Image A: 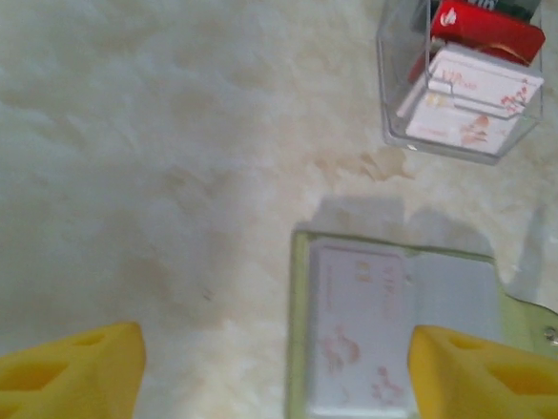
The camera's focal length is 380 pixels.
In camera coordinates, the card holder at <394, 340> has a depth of 21.9 centimetres.
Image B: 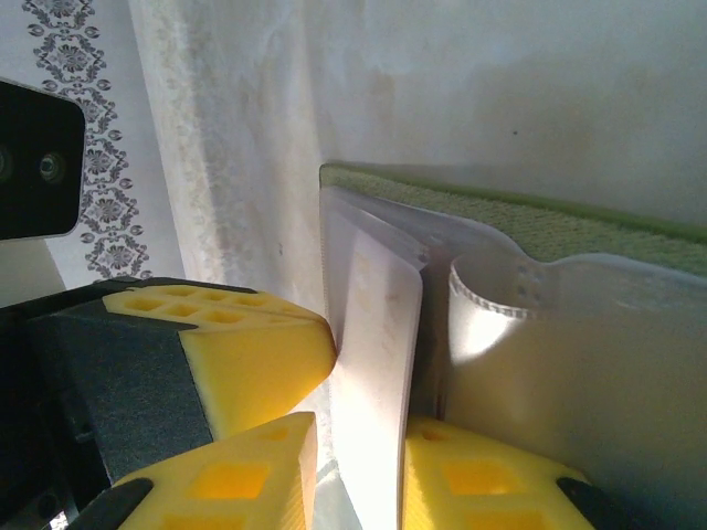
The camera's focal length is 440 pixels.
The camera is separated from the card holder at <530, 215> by 6.8 centimetres.
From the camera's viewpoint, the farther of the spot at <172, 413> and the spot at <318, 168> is the spot at <318, 168>.
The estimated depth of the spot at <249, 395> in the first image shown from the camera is 19.6 centimetres.
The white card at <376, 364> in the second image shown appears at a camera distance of 9.8 centimetres.
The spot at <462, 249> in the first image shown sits 27.0 centimetres from the camera.
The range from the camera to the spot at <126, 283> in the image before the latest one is 19.1 centimetres.
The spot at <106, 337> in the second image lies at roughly 10.4 centimetres from the camera.
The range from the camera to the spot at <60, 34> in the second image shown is 49.8 centimetres.
